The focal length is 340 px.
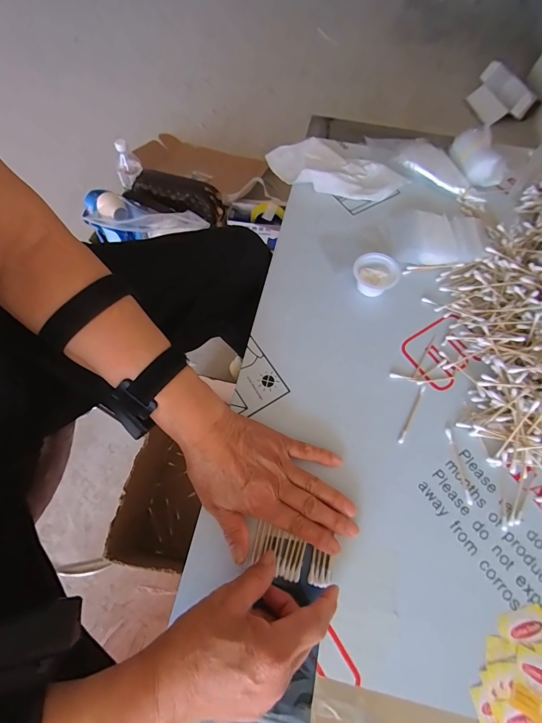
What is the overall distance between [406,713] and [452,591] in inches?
3.78

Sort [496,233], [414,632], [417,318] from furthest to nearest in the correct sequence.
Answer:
[496,233]
[417,318]
[414,632]

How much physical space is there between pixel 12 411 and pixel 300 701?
1.241 ft

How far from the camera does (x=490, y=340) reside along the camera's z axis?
1.201ft

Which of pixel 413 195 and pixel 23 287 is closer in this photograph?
pixel 23 287

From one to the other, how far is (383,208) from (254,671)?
51.7cm

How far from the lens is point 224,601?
0.789 feet

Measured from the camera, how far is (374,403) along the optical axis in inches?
14.68

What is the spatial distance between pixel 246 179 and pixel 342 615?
3.642ft

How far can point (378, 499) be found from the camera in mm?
331

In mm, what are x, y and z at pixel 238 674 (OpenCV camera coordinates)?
(-20, 198, 213)

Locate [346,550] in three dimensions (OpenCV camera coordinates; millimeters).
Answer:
(68, 171, 306)

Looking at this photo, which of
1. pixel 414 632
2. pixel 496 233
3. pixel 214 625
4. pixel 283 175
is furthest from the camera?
pixel 283 175

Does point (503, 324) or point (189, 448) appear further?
point (503, 324)

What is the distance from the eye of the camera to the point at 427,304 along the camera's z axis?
16.23 inches

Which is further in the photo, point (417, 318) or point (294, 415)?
point (417, 318)

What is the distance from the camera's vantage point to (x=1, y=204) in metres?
0.215

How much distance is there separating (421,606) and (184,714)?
0.652ft

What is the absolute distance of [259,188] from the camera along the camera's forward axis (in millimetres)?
1031

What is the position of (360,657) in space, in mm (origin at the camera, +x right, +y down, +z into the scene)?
(73, 242, 276)

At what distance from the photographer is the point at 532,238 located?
1.415 feet

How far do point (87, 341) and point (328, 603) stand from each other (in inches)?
10.90

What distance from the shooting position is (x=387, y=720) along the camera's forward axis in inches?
10.24
